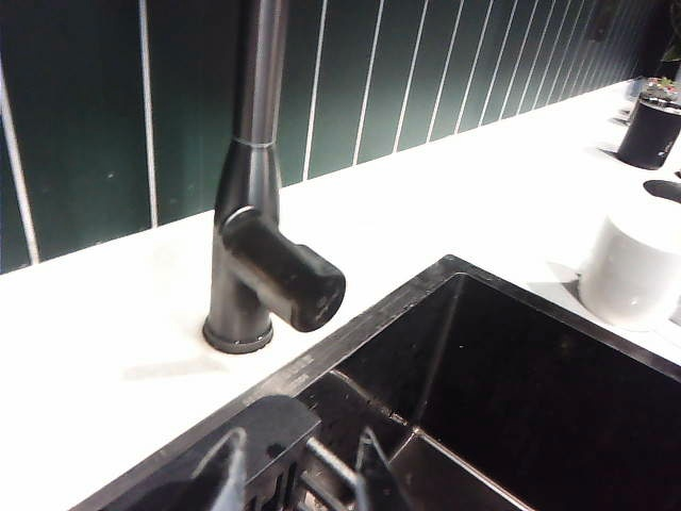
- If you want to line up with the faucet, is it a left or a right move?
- Left
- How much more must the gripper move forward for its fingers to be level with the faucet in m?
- About 0.162m
